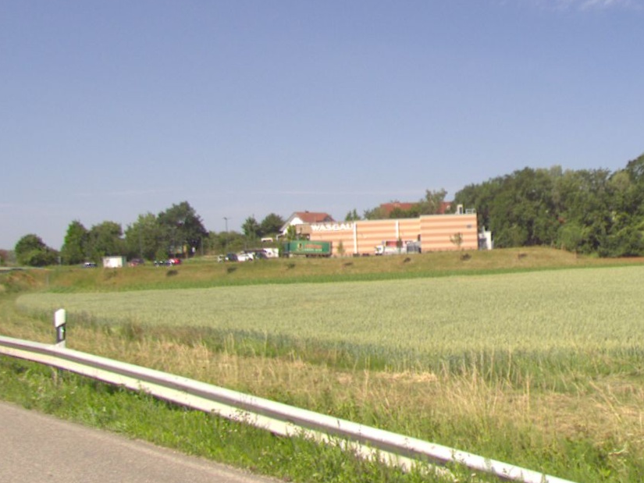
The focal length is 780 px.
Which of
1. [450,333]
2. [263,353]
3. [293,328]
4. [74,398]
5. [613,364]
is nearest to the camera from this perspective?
[74,398]

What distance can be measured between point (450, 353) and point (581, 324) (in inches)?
239

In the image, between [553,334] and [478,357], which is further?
[553,334]

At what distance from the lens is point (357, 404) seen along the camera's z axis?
46.2ft

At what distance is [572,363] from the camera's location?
1533 cm

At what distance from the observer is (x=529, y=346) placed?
16.6 meters

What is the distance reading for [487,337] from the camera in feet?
61.4

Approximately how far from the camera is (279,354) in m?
20.8

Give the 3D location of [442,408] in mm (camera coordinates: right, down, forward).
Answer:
(2031, 2722, 12771)

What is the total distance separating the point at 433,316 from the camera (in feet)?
91.4

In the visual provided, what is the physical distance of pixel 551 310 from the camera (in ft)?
89.3

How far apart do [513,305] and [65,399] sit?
74.6 feet

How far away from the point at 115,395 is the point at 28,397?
140 cm

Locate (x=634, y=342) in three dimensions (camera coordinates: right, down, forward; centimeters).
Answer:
(692, 216, 1641)

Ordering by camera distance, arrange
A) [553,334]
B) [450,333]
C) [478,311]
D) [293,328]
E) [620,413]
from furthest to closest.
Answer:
[478,311] → [293,328] → [450,333] → [553,334] → [620,413]

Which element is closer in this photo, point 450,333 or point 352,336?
point 450,333

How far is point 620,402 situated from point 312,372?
7949 millimetres

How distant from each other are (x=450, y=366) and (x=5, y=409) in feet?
27.1

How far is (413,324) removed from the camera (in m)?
24.6

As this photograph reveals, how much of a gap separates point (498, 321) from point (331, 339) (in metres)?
5.51

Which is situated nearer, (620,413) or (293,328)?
(620,413)

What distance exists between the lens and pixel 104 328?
33.3 metres

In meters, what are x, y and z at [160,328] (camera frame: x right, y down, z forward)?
(-5.56, 2.99, 28.43)
